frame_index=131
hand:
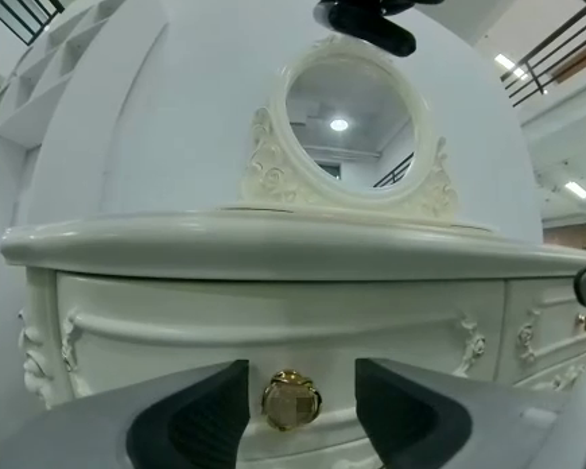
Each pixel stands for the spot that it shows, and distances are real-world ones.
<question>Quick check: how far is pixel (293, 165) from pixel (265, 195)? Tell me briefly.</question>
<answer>My estimate is 11.1 centimeters.</answer>
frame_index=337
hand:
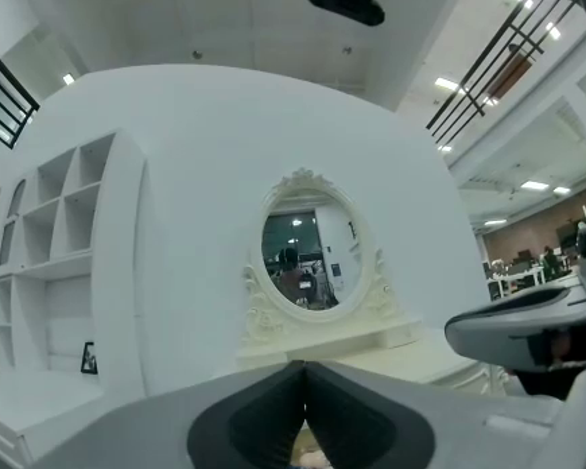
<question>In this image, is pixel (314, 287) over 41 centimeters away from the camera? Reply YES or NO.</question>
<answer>YES</answer>
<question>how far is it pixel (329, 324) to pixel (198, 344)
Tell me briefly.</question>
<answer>Around 56.0 centimeters, point to point.</answer>
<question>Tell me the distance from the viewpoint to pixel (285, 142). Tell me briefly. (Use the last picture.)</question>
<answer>The camera is 112.2 centimeters from pixel (285, 142).</answer>
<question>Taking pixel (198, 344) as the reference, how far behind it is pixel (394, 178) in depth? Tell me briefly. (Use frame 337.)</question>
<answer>Close to 37.2 centimeters.</answer>
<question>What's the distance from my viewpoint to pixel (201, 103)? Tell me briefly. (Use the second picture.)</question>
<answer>That's 122.0 centimeters.</answer>
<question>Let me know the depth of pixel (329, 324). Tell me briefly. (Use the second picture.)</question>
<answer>Around 77.3 centimeters.</answer>
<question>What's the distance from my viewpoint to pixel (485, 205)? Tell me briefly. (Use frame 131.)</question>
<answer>Its depth is about 58.7 centimeters.</answer>
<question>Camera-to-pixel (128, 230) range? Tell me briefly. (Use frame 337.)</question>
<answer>82.7 centimeters or so.</answer>
